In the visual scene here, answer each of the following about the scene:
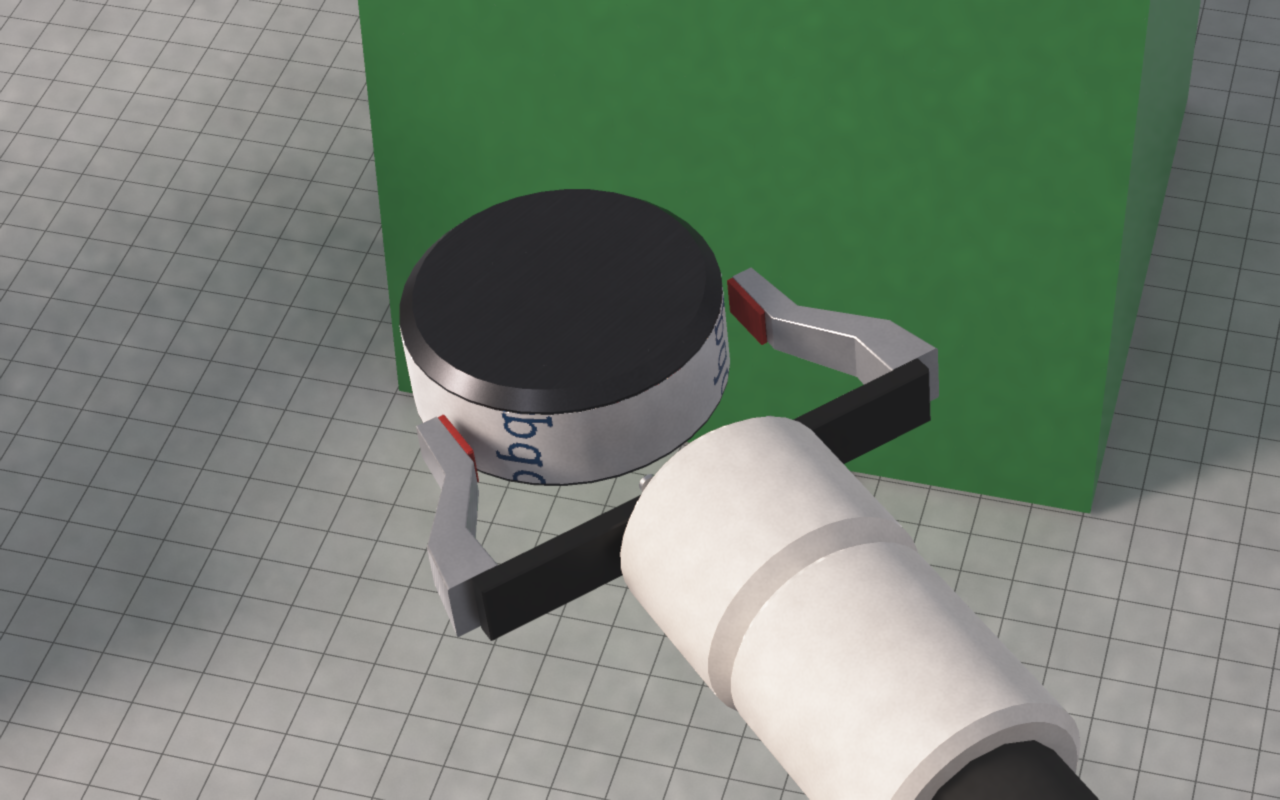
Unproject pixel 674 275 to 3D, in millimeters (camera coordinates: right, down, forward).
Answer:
(9, -32, 778)

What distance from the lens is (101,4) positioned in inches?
86.59

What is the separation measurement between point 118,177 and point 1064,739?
1.474 metres

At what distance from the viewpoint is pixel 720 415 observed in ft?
5.978

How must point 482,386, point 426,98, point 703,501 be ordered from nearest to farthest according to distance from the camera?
point 703,501 < point 482,386 < point 426,98

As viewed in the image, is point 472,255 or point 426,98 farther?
point 426,98

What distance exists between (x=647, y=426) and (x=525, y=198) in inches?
3.17

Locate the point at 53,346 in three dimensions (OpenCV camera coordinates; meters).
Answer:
(-0.378, -0.034, 1.928)

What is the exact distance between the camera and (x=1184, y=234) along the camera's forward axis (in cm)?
198.5

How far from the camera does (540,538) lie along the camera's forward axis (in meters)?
1.794

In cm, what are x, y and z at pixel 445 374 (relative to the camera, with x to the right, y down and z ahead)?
(-5.0, -0.6, 76.2)

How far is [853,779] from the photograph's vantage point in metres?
0.660

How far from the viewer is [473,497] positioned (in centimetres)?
75.0

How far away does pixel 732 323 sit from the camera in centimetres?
176.8

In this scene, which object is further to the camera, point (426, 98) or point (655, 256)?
point (426, 98)

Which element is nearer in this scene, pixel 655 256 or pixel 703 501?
pixel 703 501

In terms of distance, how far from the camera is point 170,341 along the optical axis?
6.329 ft

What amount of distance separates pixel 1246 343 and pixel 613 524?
1243mm

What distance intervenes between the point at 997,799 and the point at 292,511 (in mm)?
1205

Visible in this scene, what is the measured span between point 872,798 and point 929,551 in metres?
1.131

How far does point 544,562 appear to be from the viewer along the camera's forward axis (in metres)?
0.722

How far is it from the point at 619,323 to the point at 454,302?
0.147 feet

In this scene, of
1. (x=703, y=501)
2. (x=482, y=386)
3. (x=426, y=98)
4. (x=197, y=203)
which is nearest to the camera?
(x=703, y=501)
